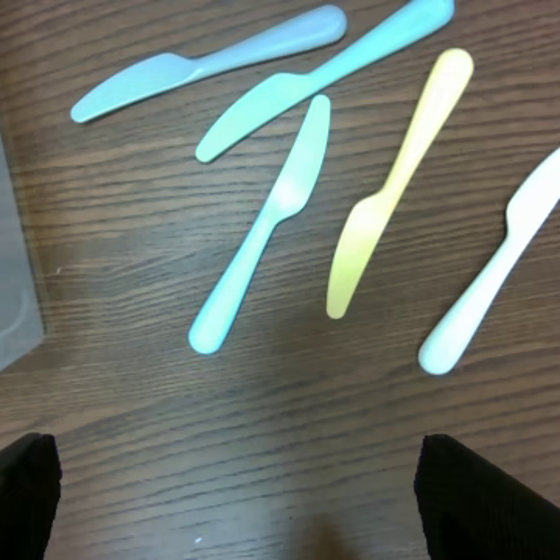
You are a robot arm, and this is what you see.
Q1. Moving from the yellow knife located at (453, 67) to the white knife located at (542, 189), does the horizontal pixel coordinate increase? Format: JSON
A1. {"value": "yes"}

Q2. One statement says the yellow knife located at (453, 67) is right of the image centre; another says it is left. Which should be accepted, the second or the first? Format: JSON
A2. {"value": "the first"}

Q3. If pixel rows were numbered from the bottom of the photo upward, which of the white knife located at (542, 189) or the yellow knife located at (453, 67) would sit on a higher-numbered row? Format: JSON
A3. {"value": "the yellow knife"}

